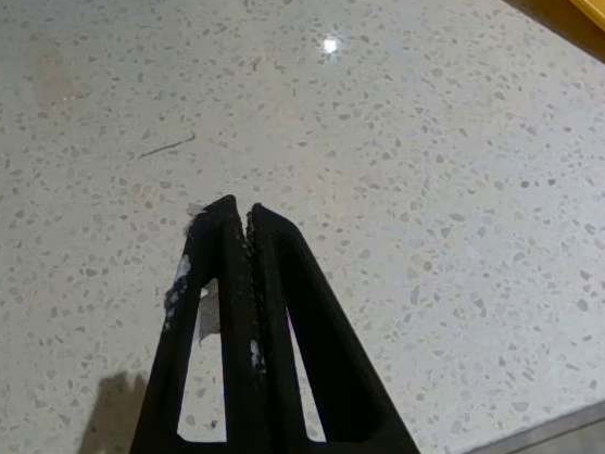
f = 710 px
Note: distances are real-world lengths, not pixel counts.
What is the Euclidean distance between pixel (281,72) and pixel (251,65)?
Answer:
14 mm
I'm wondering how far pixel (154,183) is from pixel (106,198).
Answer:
20 mm
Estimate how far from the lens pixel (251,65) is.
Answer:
318 mm
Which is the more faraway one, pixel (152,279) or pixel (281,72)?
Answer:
Pixel (281,72)
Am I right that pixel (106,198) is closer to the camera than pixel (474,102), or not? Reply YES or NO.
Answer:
YES
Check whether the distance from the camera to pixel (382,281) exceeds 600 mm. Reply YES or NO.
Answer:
NO
